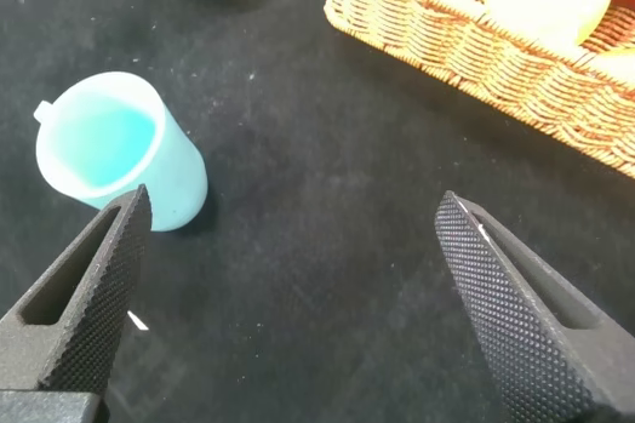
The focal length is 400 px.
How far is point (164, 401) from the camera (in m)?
0.258
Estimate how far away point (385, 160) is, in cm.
27.5
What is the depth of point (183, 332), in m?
0.270
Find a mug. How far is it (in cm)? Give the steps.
Pixel: (115, 144)
Edges: (67, 89), (168, 231)
Size in pixels = √((168 - 67)² + (231 - 89)²) = 174 px
Real size ≈ 10.9 cm
Distance = focal length × real size / size in pixels = 400 × 10.9 / 174 = 25.1 cm
